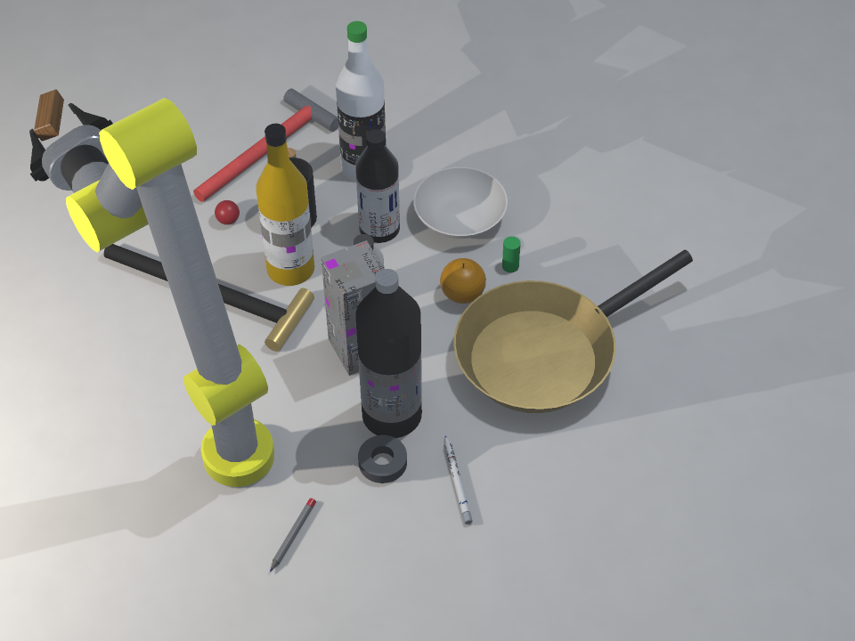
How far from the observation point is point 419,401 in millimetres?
2190

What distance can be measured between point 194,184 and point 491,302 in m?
0.556

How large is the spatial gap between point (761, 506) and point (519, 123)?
82.3 centimetres

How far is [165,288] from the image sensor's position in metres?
2.389

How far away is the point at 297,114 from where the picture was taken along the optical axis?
259.3 centimetres

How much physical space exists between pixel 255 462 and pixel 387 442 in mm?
191

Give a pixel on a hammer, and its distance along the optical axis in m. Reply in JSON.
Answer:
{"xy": [230, 296], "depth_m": 2.348}

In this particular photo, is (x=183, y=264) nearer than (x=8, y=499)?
Yes

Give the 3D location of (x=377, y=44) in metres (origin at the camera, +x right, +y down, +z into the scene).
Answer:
(-0.090, -0.494, 2.738)

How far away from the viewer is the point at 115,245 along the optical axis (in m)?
2.414

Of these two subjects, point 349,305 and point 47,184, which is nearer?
point 349,305

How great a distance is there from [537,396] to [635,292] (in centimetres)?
22.5

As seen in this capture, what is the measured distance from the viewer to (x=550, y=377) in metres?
2.275

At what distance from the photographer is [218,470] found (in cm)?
214.1

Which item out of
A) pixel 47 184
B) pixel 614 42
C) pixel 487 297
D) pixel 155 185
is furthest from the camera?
pixel 614 42

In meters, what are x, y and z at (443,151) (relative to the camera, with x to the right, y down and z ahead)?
(0.026, -0.284, 2.572)

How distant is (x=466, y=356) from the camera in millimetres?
2283

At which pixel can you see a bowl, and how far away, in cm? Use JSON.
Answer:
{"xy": [460, 202], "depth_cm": 249.5}

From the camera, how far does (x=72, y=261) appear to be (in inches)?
95.46
